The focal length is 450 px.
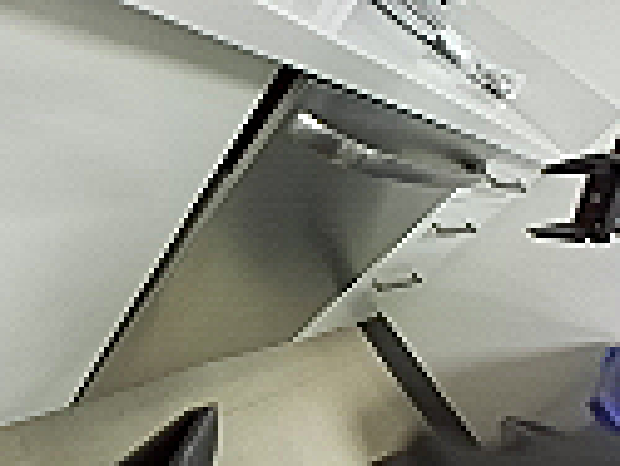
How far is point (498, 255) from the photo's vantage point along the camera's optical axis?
1.322 metres

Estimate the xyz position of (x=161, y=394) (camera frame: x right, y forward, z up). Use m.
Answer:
(-0.357, 1.057, -0.388)

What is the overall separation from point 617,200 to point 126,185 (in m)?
0.595

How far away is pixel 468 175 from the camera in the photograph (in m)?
0.760

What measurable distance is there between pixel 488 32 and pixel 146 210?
1187mm

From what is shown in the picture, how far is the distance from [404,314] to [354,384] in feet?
0.920

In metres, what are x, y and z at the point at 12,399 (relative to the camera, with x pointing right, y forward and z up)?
(-0.487, 0.704, -0.273)

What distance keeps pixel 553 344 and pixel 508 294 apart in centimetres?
16.4

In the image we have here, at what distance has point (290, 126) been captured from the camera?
486mm

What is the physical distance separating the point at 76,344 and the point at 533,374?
1.166m

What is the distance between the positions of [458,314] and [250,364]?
2.110 ft

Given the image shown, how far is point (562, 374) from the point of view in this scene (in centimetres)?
124.0

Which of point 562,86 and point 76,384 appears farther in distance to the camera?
point 562,86

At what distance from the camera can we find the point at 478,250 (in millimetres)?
1354

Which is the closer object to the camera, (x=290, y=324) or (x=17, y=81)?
(x=17, y=81)

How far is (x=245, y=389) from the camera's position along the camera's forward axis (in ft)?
4.007

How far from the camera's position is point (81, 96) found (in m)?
0.356

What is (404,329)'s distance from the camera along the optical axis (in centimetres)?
151.2

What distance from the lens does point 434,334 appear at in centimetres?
145.0

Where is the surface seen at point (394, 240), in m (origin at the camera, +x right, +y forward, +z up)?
(0.186, 1.018, -0.017)

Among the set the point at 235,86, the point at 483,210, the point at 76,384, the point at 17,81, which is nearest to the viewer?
the point at 17,81

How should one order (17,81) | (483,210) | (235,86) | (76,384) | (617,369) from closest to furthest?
(17,81), (235,86), (76,384), (617,369), (483,210)

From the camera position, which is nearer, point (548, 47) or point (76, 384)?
point (76, 384)
